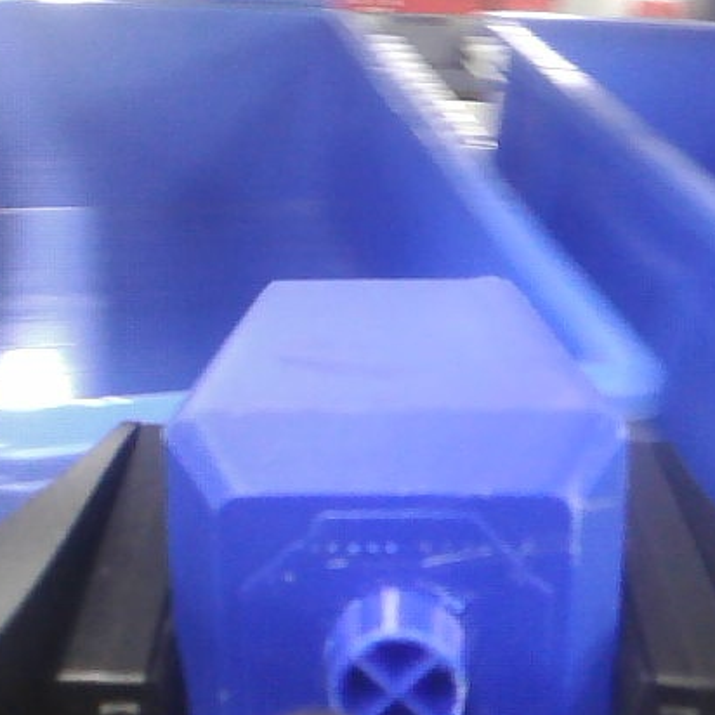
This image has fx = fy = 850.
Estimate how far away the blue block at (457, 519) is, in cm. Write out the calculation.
True size ≈ 4.2 cm
Endpoints: (169, 519), (623, 519)
Size in pixels = 623 - 169 = 454 px
Depth = focal length · true size / size in pixels = 850 · 4.2 / 454 = 7.9 cm
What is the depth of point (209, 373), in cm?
9.7
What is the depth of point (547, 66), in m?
0.620
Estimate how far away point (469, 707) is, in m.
0.078
